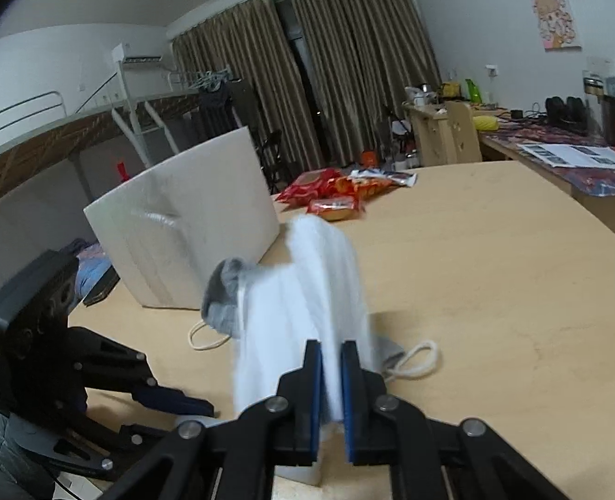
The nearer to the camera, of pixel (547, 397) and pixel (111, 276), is pixel (547, 397).
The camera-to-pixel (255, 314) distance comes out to 0.17 m.
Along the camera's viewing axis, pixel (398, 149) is 2.90 m out.
